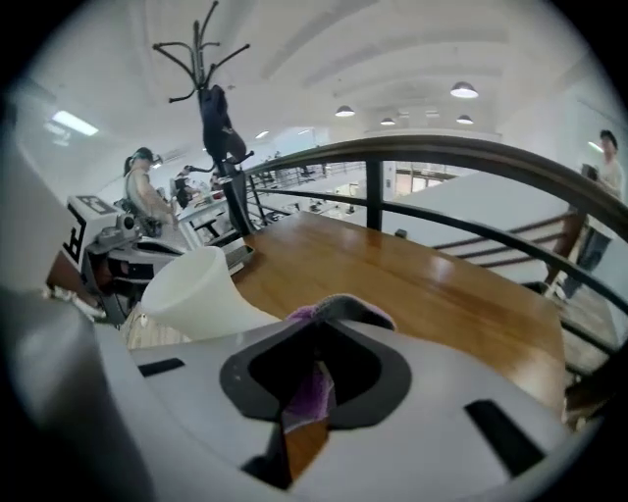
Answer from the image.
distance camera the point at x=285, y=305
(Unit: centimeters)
approx. 28.3 centimeters

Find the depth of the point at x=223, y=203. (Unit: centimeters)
approx. 170.4 centimeters

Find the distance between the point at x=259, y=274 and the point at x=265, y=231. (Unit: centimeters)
approx. 27.9 centimeters

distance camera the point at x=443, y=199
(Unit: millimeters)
approx. 1290 millimeters

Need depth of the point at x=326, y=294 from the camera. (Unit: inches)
approx. 11.5 inches

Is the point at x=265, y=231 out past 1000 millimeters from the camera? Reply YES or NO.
NO

